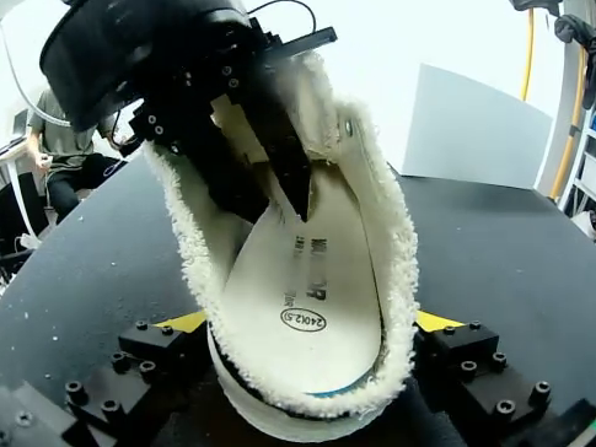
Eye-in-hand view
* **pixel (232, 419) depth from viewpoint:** 80 mm
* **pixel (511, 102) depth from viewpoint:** 232 mm
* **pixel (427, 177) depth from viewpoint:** 299 mm
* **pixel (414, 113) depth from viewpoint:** 254 mm
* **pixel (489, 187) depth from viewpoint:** 297 mm
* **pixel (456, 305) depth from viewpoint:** 131 mm
